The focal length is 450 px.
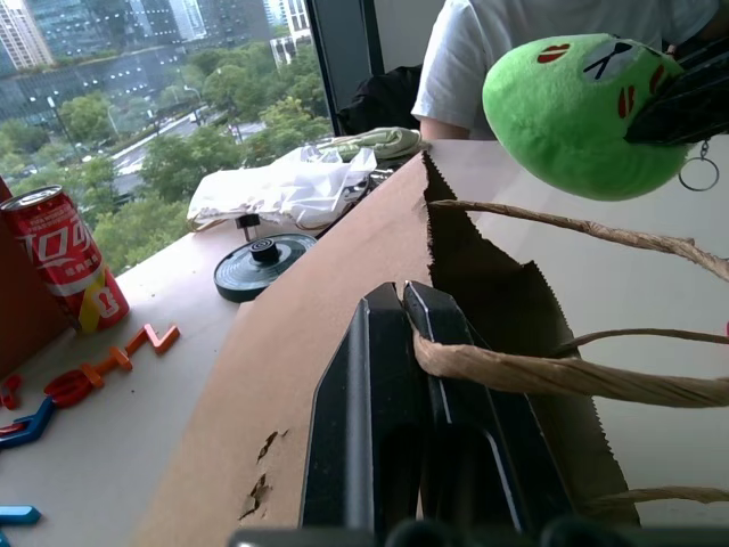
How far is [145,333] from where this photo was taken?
1.400ft

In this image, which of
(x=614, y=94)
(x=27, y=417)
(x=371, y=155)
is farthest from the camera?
(x=371, y=155)

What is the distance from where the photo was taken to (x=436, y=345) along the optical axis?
0.064 metres

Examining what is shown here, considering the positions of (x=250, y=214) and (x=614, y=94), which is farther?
(x=250, y=214)

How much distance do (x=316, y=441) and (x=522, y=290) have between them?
0.170 m

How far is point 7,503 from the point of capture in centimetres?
28.7

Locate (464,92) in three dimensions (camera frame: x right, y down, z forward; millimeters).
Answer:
(178, -333, 810)

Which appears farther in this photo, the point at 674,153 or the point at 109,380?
the point at 109,380

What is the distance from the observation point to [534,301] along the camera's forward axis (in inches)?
8.25

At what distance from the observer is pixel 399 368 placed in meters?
0.063

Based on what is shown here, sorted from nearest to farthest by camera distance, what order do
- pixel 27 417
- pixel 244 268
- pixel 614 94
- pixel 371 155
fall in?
pixel 614 94 → pixel 27 417 → pixel 244 268 → pixel 371 155

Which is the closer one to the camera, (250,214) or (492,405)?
(492,405)

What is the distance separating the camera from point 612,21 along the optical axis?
796mm

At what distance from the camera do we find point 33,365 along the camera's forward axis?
419mm

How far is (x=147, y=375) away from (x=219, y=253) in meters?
0.204

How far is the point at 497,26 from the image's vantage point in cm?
78.0

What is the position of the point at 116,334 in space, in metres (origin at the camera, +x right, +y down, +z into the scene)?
(-0.248, 0.058, 0.440)

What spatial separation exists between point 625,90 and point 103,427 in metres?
0.395

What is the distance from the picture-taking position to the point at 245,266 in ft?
1.555

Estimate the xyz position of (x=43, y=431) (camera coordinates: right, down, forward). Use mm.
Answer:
(-251, 121, 343)

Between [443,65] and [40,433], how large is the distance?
2.608ft

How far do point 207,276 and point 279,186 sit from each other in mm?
159

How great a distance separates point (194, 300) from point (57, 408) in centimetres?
15.4
